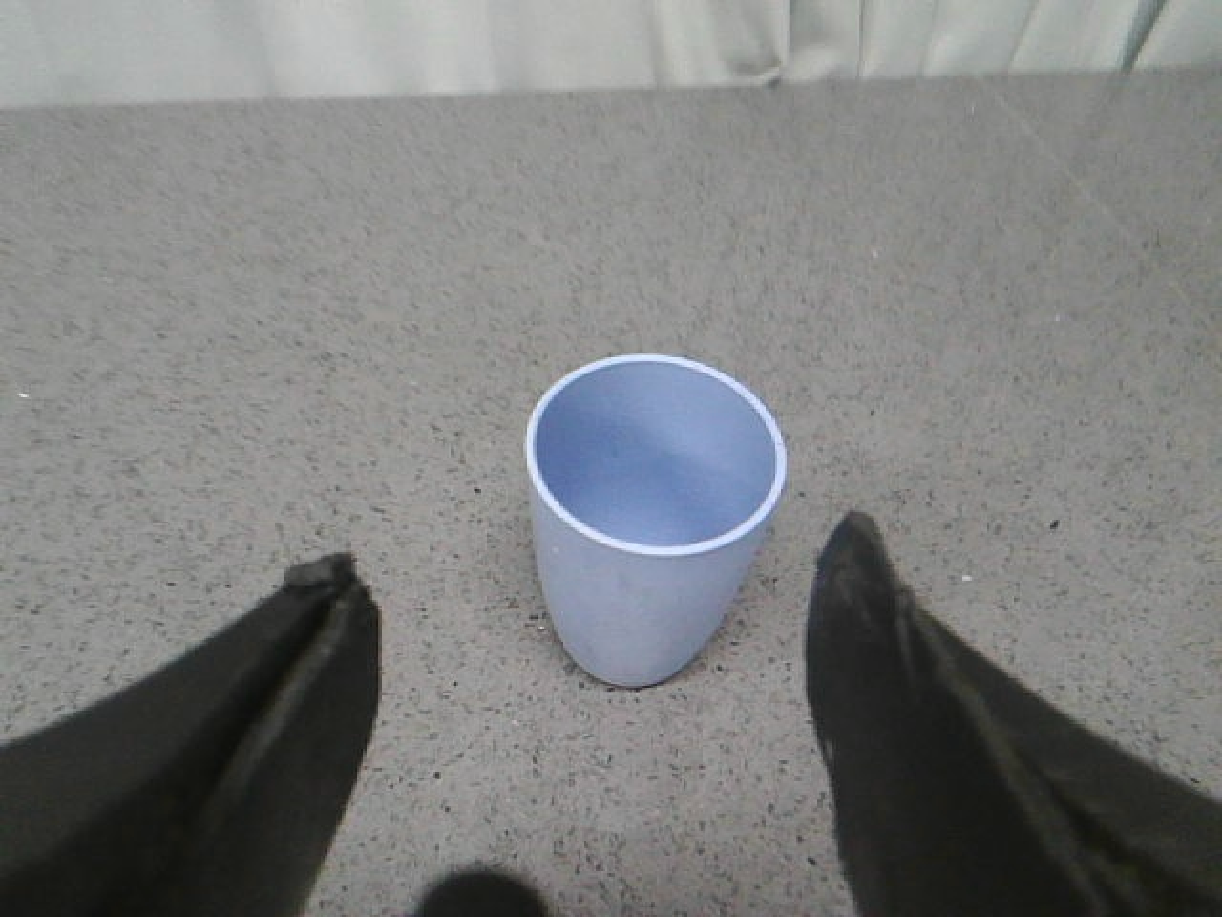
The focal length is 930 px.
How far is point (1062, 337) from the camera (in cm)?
48.9
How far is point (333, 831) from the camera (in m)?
0.10
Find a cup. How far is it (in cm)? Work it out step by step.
Position in the image: (655, 457)
Endpoints: (646, 353), (676, 671)
Size in the image = √((676 − 646)² + (671 − 353)²) = 319 px
True size ≈ 11.2 cm
Depth = focal length × true size ÷ size in the image = 930 × 11.2 ÷ 319 = 32.7 cm
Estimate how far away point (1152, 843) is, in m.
0.06
